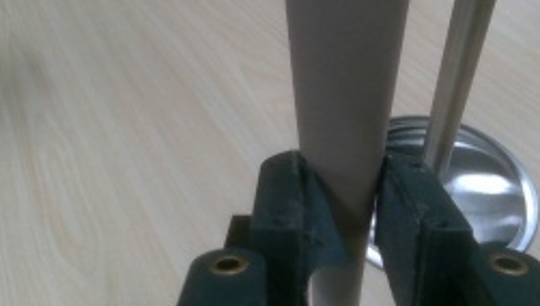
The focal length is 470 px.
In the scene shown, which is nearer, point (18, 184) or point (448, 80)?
point (448, 80)

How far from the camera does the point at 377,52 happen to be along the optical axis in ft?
0.236

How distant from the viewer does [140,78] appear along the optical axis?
1.413 ft

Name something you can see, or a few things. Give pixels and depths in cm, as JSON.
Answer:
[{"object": "thin pole", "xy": [476, 18], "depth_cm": 22.3}, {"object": "pale grey spatula", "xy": [347, 29], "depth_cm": 6.9}]

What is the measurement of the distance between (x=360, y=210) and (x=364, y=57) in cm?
3.7

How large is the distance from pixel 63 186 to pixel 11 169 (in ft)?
0.163

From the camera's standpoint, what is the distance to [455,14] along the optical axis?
0.753 ft

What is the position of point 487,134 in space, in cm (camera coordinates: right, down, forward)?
(16.8, -1.4, 35.1)

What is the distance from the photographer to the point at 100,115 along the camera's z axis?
402 millimetres

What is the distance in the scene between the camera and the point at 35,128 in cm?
39.7

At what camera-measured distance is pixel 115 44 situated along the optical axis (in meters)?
0.469

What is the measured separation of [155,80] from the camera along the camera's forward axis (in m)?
0.428

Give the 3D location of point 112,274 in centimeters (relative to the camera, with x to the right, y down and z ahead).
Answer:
(-9.9, 7.7, 30.0)

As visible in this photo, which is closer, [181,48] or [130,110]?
[130,110]

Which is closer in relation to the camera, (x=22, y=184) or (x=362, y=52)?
(x=362, y=52)

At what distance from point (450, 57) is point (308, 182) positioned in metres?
0.185

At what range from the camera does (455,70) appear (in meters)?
0.245

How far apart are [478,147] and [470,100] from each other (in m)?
0.061
